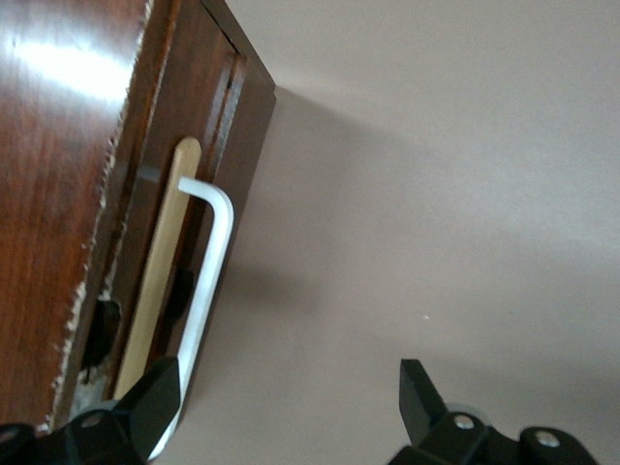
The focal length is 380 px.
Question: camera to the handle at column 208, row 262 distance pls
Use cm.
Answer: Around 19.9 cm

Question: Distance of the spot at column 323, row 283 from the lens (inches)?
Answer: Around 14.0 in

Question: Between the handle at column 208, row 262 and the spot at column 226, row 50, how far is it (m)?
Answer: Around 0.118 m

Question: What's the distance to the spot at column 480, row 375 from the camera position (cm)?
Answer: Around 35.1 cm

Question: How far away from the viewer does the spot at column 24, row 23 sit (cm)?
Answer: Around 13.8 cm

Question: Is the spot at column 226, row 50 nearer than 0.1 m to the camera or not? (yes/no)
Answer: No

